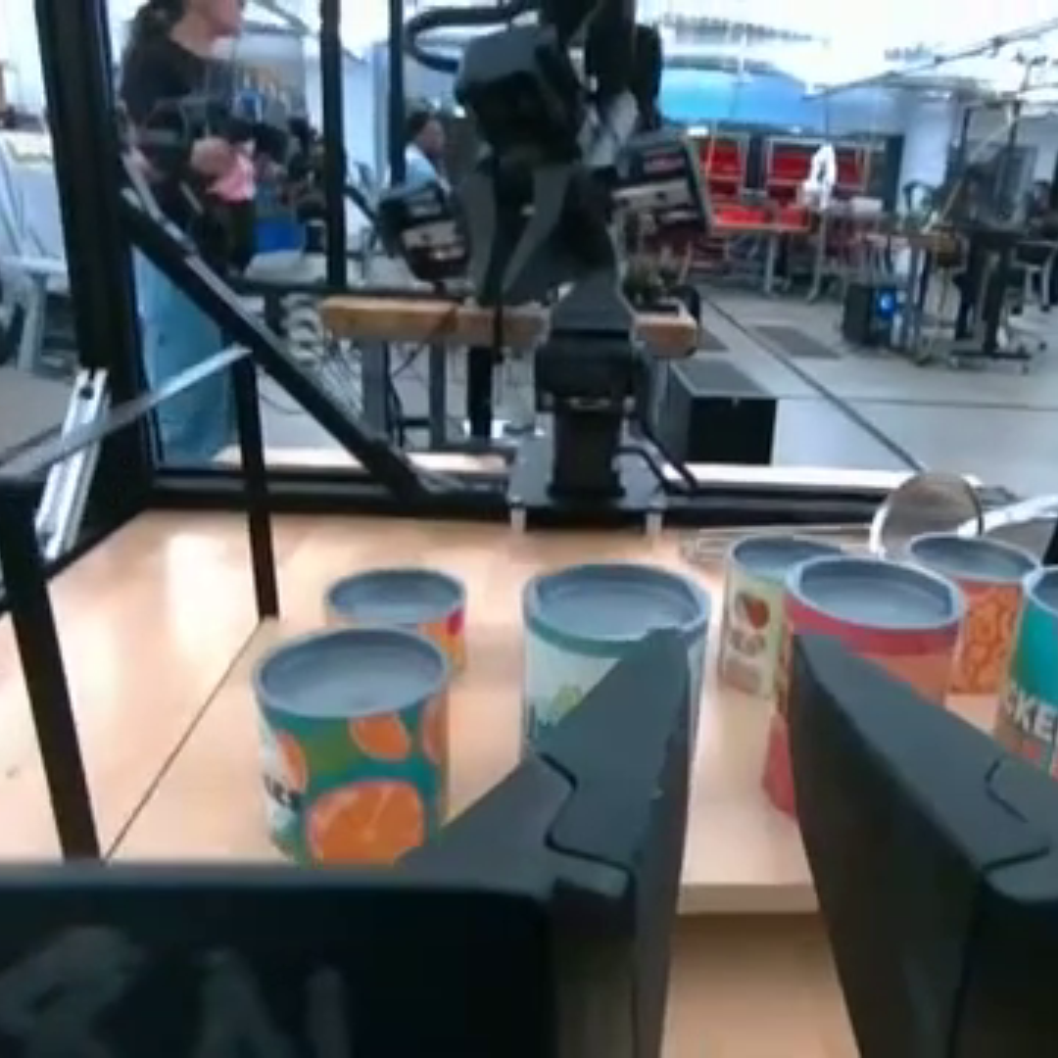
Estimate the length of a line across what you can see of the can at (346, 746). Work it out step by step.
Real span ≈ 5.7 cm
Edge pixels: (263, 746), (445, 746)
Apparent span = 445 - 263 = 182 px
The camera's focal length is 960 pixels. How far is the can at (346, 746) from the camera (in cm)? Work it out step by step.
Distance from the camera = focal length * real span / apparent span = 960 * 5.7 / 182 = 30.1 cm
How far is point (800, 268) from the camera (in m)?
4.532
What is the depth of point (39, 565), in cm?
25.6
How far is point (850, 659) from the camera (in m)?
0.097
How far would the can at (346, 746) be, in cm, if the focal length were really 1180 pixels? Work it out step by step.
Distance from the camera = focal length * real span / apparent span = 1180 * 5.7 / 182 = 37.0 cm
